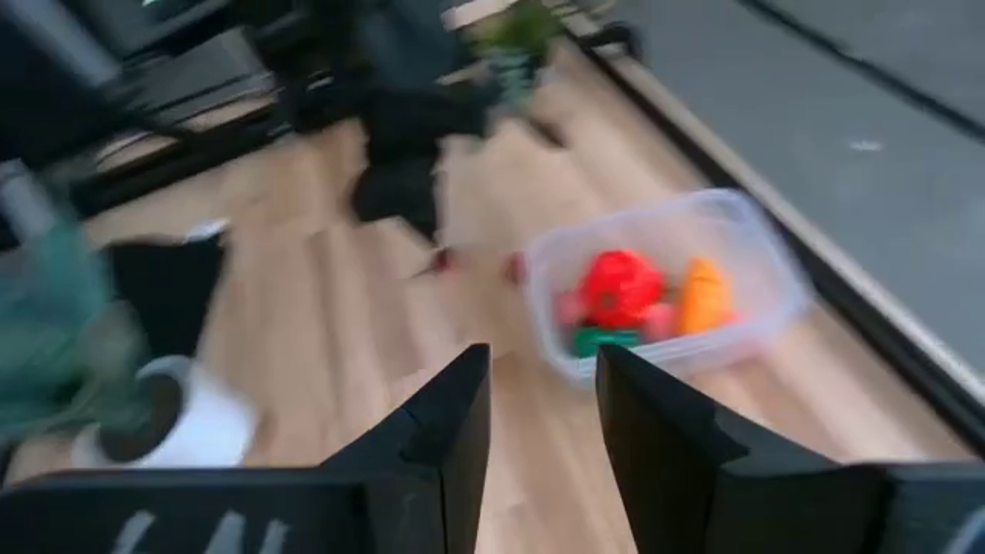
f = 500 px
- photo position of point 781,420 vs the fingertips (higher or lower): lower
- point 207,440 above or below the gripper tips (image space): below
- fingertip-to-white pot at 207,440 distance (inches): 15.3
